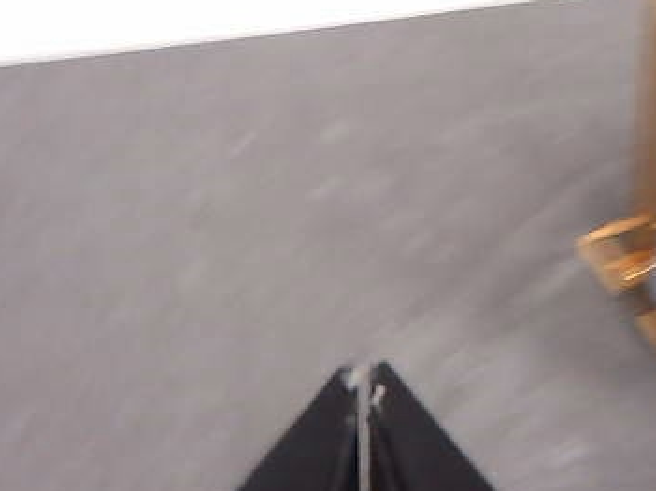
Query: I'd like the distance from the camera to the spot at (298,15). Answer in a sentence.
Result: Relative to the camera, the spot at (298,15) sits at a depth of 0.725 m.
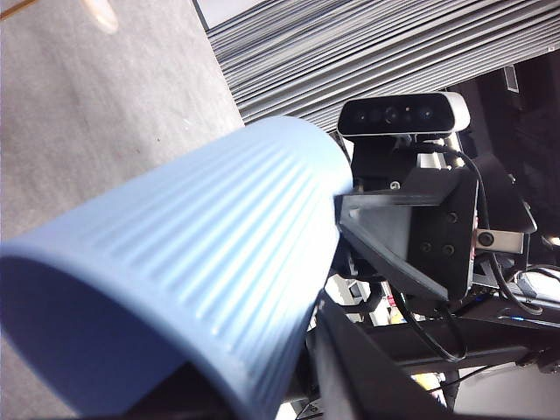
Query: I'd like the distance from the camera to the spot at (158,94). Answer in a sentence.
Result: Relative to the camera, the spot at (158,94) sits at a depth of 0.491 m.
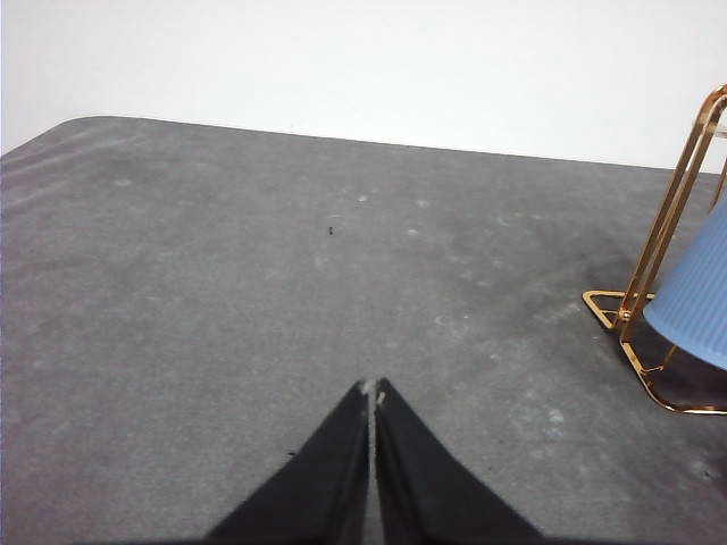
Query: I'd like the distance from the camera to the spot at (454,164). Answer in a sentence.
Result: Relative to the camera, the spot at (454,164) sits at a depth of 0.667 m.
